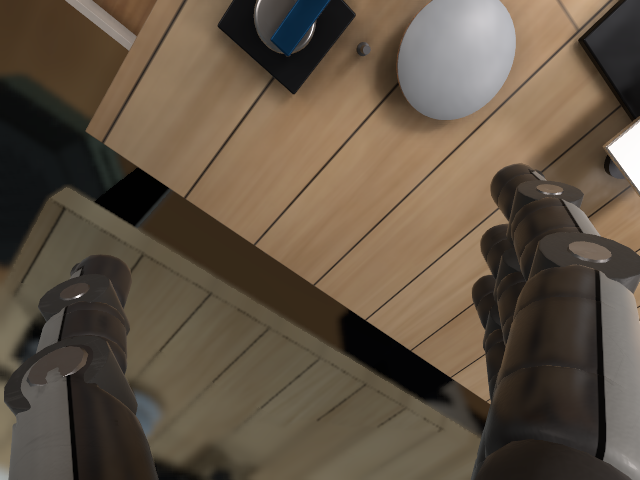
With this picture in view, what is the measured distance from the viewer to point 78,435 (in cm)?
6.7

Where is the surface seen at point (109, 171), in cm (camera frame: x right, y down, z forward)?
(-26.1, -8.5, 44.4)

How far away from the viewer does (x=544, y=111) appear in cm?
38.7

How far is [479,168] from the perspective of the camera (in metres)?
0.42

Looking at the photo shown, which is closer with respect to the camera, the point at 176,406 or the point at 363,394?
the point at 176,406

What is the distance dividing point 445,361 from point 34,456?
59.2 centimetres

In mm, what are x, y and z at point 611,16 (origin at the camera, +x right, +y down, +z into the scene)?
(274, -210, 336)

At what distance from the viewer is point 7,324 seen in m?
0.25

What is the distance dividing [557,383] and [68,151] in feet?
1.67

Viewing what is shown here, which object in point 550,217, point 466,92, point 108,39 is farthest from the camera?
point 108,39

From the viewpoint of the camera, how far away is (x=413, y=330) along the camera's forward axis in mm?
539

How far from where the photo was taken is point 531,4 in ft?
1.11

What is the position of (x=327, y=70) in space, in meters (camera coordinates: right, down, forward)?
(0.008, -0.170, 0.359)

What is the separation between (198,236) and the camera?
0.48m

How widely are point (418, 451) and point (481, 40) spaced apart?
488mm

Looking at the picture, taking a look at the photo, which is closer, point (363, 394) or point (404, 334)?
point (363, 394)

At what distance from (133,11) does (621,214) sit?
45.79 inches

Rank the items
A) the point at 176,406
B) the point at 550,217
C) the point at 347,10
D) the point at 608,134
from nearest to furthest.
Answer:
the point at 550,217 < the point at 176,406 < the point at 347,10 < the point at 608,134

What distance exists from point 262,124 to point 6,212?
0.799 feet

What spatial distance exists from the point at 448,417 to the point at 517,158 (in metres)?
0.44

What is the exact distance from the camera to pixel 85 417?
7.0 cm

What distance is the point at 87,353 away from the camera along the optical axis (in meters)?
0.09

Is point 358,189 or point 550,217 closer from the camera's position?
point 550,217
